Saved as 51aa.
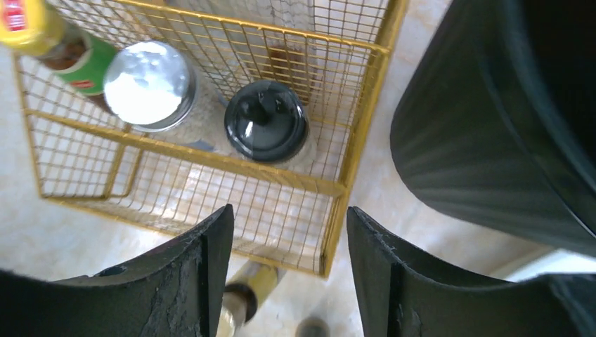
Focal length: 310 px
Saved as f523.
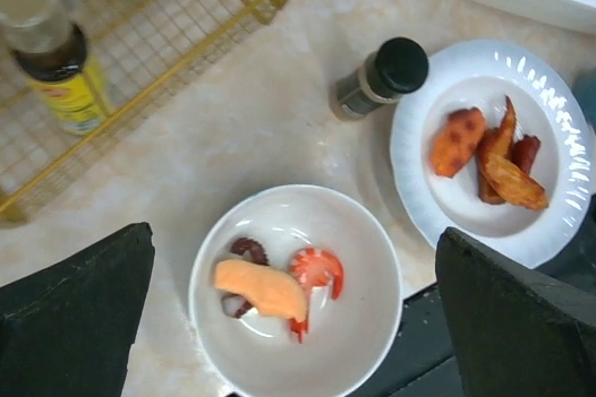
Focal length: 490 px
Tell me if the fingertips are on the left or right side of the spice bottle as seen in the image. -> Left.
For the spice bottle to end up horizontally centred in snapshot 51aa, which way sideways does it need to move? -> Right.
